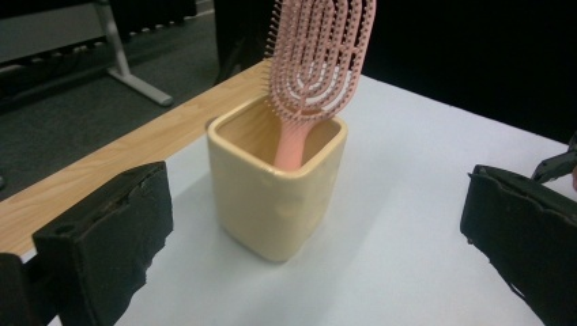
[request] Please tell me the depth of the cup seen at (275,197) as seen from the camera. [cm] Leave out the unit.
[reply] 19.0
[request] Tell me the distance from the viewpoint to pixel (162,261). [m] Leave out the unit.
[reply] 0.247
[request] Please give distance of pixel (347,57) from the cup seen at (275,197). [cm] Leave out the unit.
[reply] 11.0
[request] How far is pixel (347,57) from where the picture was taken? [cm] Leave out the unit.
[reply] 20.7
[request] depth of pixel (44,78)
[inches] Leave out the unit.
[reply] 61.7
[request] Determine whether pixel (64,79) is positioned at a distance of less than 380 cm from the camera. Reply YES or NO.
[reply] YES
